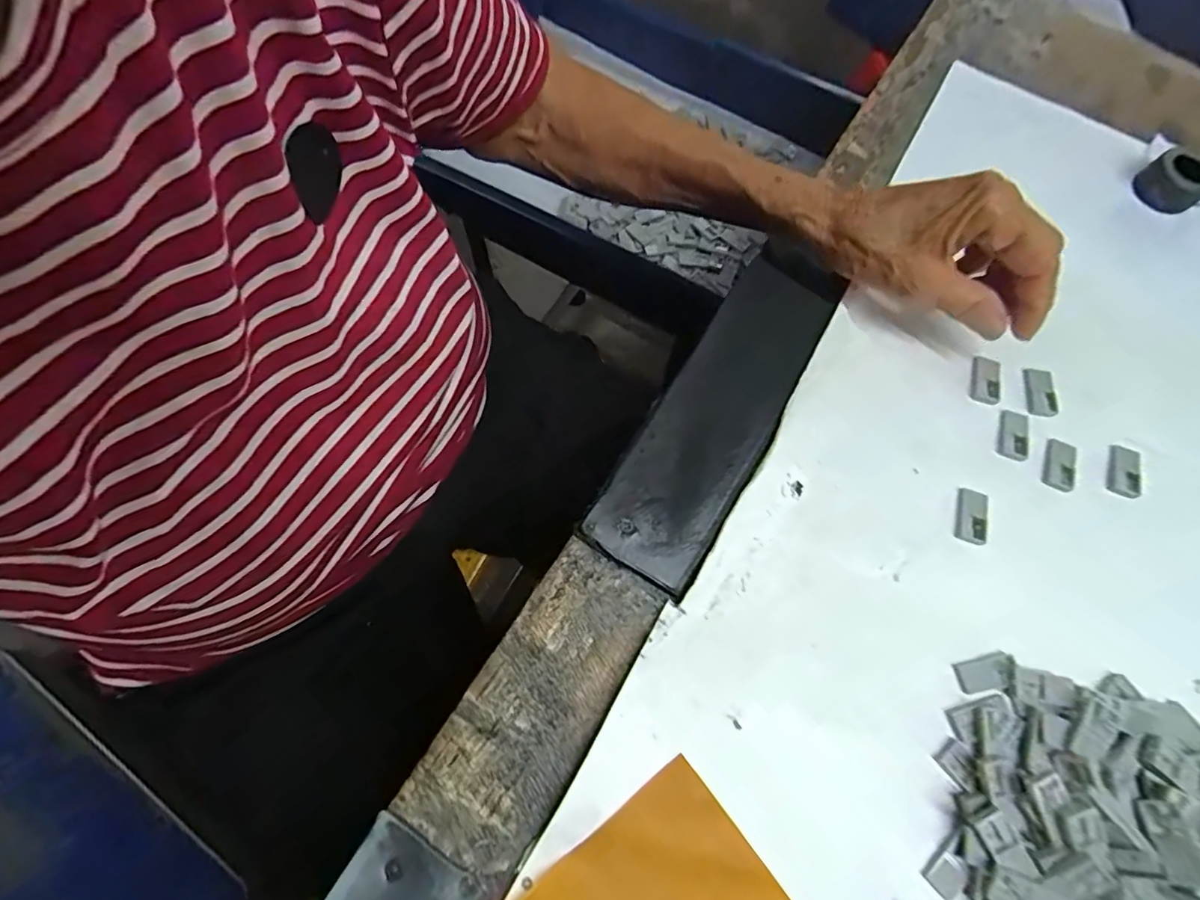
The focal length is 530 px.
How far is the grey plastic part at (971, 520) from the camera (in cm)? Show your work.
Edges: (973, 490), (969, 543)
Physical span ~ 2.7 cm
Span in pixels = sqrt((973 - 969)**2 + (543 - 490)**2) = 53 px
Depth = focal length * physical span / span in pixels = 530 * 2.7 / 53 = 27.0 cm
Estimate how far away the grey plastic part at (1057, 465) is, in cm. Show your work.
Edges: (1059, 440), (1059, 490)
Physical span ~ 2.7 cm
Span in pixels = 490 - 440 = 50 px
Depth = focal length * physical span / span in pixels = 530 * 2.7 / 50 = 28.6 cm
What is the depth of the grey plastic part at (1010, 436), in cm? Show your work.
Edges: (1012, 411), (1012, 459)
Physical span ~ 2.6 cm
Span in pixels = 459 - 411 = 48 px
Depth = focal length * physical span / span in pixels = 530 * 2.6 / 48 = 28.7 cm
